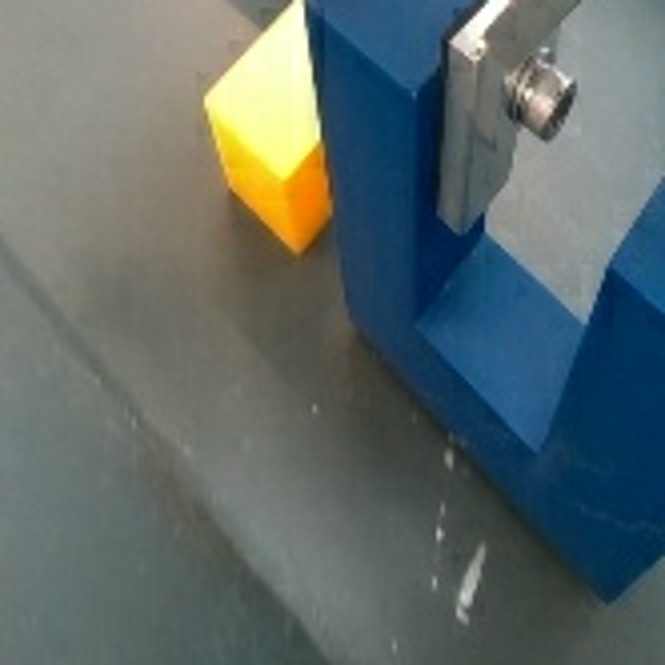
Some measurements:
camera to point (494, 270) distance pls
172 mm

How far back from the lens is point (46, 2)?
273 mm

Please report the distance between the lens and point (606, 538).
151 mm

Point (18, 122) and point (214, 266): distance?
98 mm

